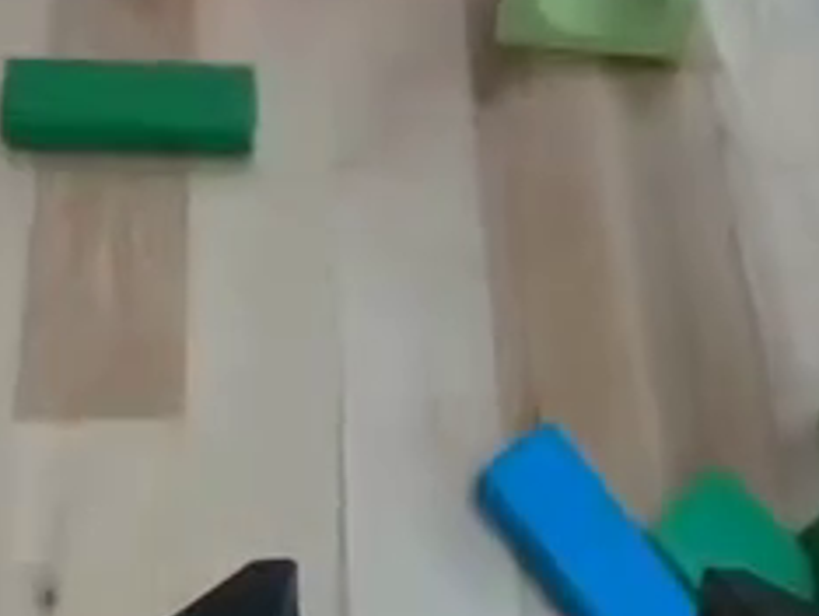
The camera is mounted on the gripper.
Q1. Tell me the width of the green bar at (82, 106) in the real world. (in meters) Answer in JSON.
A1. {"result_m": 0.026}

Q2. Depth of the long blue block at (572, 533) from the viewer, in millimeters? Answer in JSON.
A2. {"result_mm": 288}

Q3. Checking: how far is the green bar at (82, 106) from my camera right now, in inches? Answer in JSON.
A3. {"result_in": 13.0}

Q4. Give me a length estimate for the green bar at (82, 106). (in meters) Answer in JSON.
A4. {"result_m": 0.074}

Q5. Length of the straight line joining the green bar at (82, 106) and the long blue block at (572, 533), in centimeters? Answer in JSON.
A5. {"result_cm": 18.8}

